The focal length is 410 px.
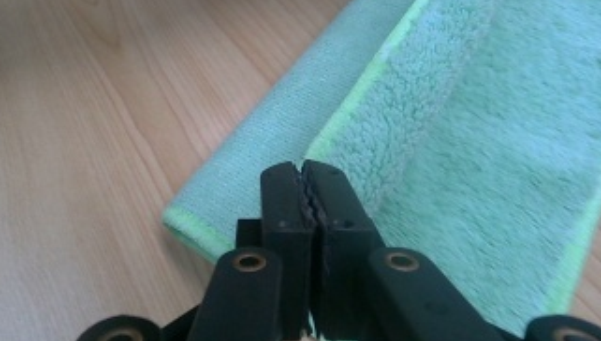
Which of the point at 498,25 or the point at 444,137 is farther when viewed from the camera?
the point at 498,25

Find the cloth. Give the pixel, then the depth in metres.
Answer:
[502,117], 0.201 metres

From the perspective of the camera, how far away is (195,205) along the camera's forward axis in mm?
160

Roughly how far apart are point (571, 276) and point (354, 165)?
0.10m

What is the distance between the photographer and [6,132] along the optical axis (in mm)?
181

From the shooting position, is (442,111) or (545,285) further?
(442,111)

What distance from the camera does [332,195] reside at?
0.09 meters

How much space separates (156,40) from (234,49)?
1.73 inches

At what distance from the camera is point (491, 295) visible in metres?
0.16

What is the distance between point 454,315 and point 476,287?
11.2 cm

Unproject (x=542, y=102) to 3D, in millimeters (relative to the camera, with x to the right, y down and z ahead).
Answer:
(116, -33, 208)

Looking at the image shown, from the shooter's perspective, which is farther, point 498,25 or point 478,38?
point 498,25

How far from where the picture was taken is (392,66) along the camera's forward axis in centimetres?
16.9

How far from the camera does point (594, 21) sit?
0.778ft

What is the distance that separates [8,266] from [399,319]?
159 millimetres

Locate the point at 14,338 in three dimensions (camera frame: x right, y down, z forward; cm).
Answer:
(-10.4, 6.1, 13.8)

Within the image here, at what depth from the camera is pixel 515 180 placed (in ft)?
0.60

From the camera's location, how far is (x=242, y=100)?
19.8 cm
